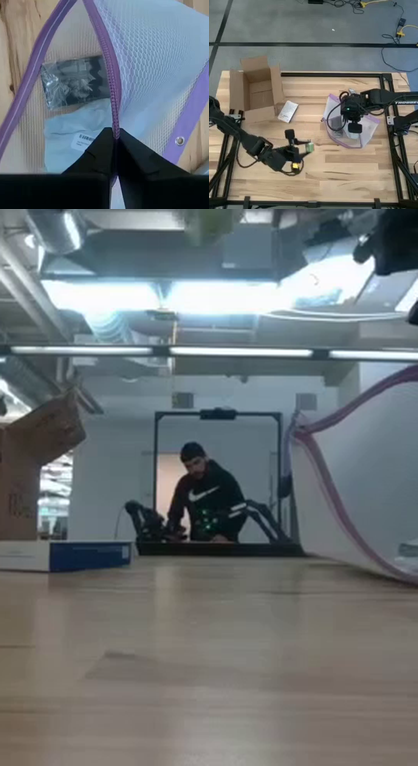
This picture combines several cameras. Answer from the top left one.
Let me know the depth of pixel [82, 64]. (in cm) approximately 24.0 cm
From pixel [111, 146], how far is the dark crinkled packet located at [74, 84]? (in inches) approximately 6.9 in
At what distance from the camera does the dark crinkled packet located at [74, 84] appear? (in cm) approximately 24.2 cm
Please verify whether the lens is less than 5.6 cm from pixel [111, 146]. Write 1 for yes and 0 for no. 0
